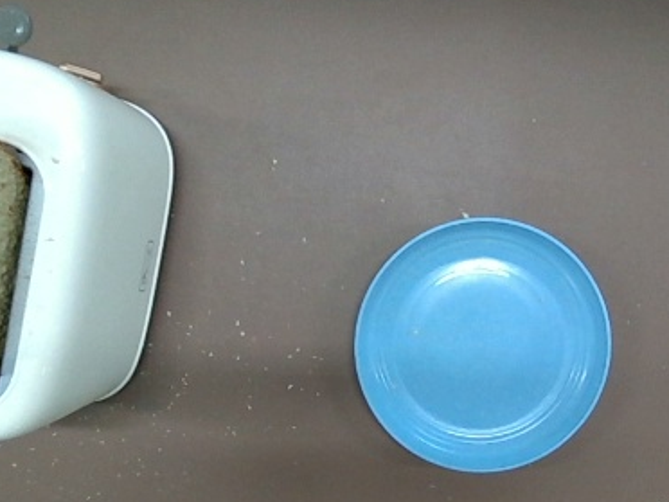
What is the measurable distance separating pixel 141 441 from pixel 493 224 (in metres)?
0.33

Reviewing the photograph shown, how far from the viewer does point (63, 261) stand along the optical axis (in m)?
0.41

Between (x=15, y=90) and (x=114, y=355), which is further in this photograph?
(x=114, y=355)

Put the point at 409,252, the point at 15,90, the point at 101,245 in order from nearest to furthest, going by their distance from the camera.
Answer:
the point at 15,90, the point at 101,245, the point at 409,252

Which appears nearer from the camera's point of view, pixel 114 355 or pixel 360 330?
pixel 114 355

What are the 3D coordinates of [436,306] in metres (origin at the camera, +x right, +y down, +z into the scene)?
(0.081, 0.044, 0.544)

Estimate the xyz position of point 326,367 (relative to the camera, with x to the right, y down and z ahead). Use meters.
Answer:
(-0.005, 0.094, 0.557)

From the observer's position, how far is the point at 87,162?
1.345 ft

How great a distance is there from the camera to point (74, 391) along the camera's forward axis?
443 mm

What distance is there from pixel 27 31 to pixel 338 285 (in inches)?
10.60

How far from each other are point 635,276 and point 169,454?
0.40 meters

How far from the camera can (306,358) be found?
1.831 ft

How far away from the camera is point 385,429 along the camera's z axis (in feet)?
1.75

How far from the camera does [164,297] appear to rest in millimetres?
564

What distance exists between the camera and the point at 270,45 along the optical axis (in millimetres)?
559

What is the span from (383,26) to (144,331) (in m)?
0.30

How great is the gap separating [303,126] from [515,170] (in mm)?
171

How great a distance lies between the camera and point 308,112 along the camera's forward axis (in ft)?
1.83

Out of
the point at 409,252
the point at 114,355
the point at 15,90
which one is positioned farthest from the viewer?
the point at 409,252

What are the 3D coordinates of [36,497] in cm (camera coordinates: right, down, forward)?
(-23.8, 19.9, 57.0)

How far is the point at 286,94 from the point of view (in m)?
0.56

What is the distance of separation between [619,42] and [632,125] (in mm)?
66
